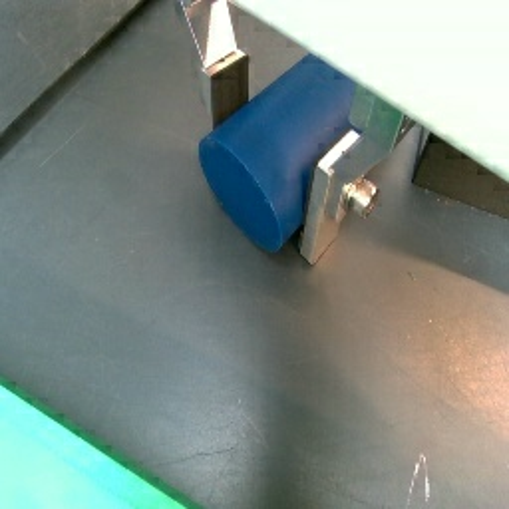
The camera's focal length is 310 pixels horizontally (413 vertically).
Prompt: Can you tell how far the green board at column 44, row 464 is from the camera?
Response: around 61 millimeters

